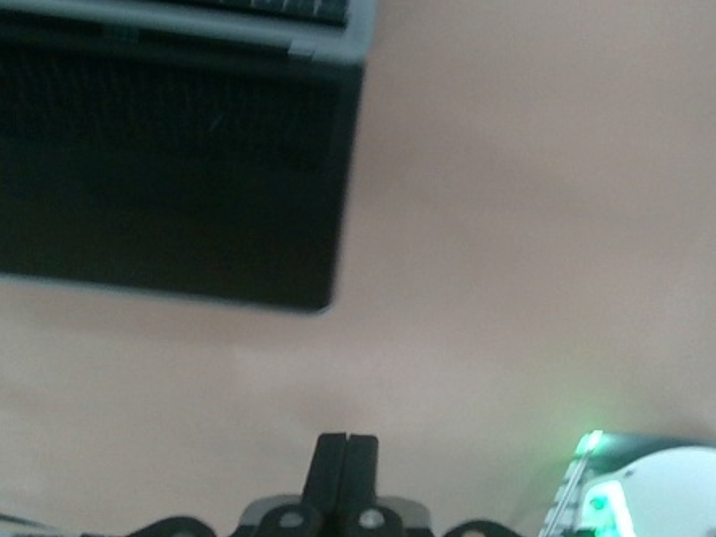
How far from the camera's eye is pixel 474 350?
1.757 feet

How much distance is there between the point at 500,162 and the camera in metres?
0.432

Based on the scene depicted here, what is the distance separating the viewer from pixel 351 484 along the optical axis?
135 millimetres

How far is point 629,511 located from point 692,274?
0.800 ft

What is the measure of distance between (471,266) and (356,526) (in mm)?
382

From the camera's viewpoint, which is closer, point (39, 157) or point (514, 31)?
point (39, 157)

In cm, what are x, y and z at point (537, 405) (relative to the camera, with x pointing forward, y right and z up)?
(57.2, 16.6, -12.6)

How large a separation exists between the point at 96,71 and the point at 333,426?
376mm

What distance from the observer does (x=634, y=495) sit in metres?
0.582

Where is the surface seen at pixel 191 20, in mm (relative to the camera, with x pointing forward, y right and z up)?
(380, -101, 151)

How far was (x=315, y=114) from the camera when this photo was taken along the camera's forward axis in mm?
349

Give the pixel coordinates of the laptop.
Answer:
[113, 97]

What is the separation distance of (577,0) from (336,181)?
0.650 feet

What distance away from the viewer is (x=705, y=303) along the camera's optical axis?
0.496m

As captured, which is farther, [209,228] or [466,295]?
[466,295]

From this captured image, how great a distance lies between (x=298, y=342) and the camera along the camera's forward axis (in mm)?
540

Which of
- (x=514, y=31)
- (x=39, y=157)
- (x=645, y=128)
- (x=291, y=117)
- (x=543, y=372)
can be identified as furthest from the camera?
(x=543, y=372)

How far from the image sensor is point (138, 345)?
551mm
